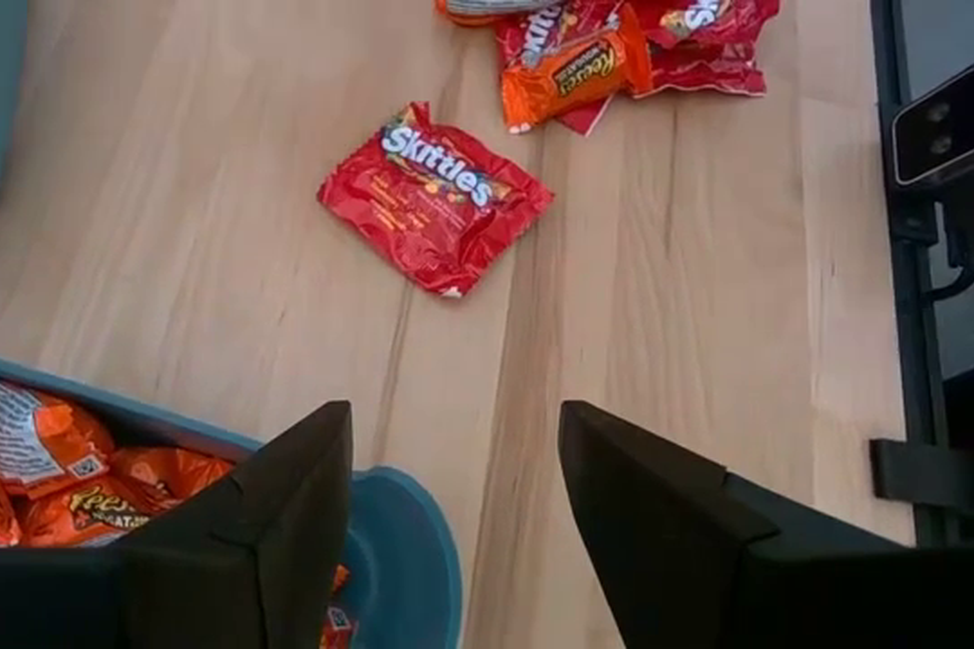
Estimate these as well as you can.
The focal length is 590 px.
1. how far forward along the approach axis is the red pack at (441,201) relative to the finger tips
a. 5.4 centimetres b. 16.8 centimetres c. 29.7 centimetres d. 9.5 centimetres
b.
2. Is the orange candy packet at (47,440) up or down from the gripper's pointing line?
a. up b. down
b.
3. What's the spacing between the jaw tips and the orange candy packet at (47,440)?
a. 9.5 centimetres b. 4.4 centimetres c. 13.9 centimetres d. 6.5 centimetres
c.
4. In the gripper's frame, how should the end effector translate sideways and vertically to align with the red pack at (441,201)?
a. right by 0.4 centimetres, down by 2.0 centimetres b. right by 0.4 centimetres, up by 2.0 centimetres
b.
